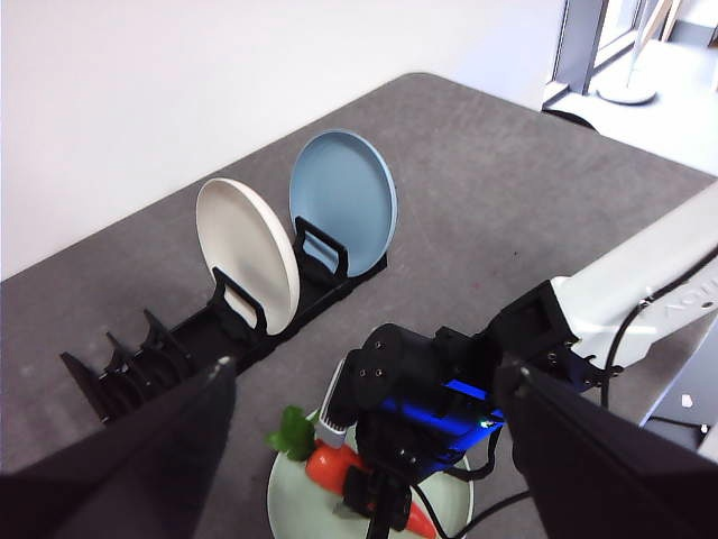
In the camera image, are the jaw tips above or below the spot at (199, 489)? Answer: above
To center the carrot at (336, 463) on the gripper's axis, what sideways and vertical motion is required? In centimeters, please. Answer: 2.7 centimeters left, 23.9 centimeters down
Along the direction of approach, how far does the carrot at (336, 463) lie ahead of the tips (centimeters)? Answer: 24.1 centimeters
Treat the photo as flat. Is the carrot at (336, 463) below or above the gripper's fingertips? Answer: below
